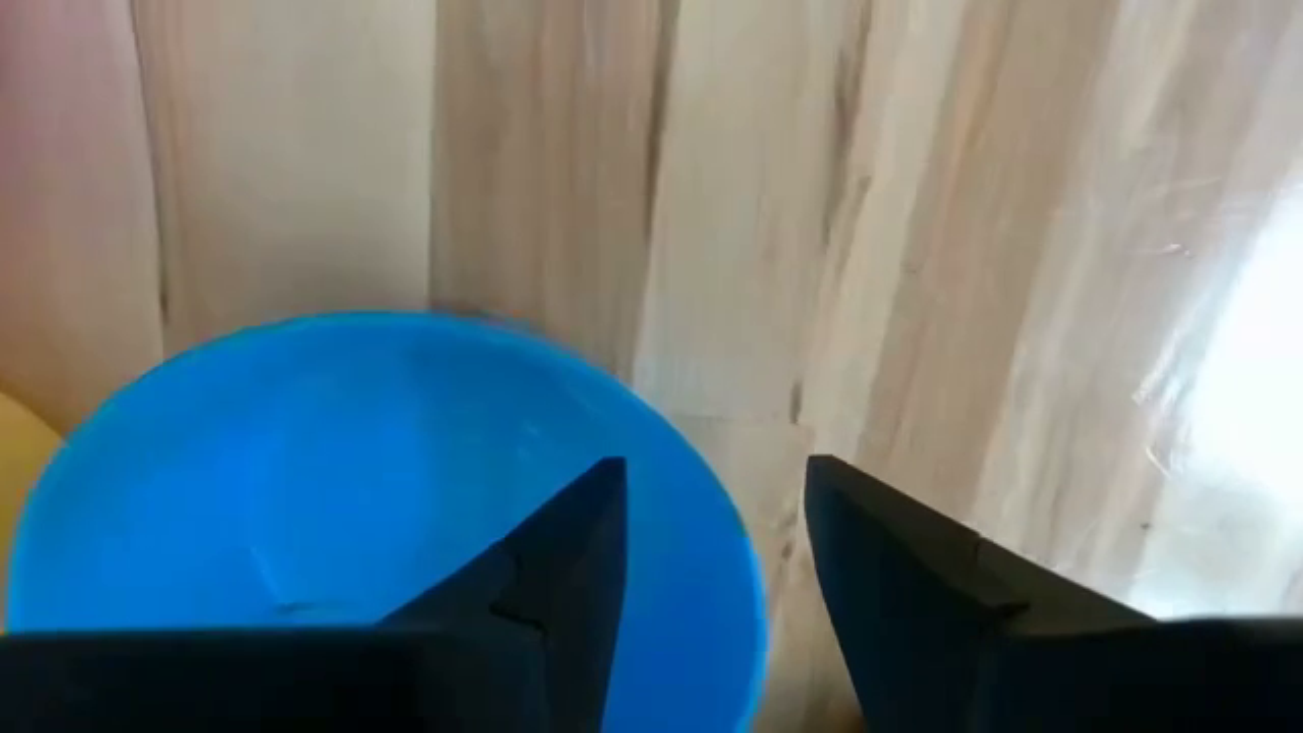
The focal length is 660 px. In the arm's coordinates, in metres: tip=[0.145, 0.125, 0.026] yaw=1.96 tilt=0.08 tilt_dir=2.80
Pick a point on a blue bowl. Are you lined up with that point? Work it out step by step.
Blue bowl: pixel (277, 487)
Spot straight below the gripper: (702, 388)
Gap right in the picture: about -0.088 m
Gap up in the picture: about -0.012 m
Picture right, in the arm's axes = (cos(yaw), sin(yaw)) = (cos(1.96), sin(1.96)) = (-0.379, 0.925)
Picture up, in the arm's axes = (-sin(yaw), cos(yaw)) = (-0.925, -0.379)
Move = gap right * picture right + gap up * picture up = -0.088 * (-0.379, 0.925) + (-0.012) * (-0.925, -0.379) = (0.044, -0.077) m
Target = tip + move = (0.145, 0.125) + (0.044, -0.077) = (0.189, 0.048) m
Length of the move = sqrt(0.044^2 + (-0.077)^2) = 0.089 m
Lined up (within 0.02 m)? 0.089 >= 0.02, so no
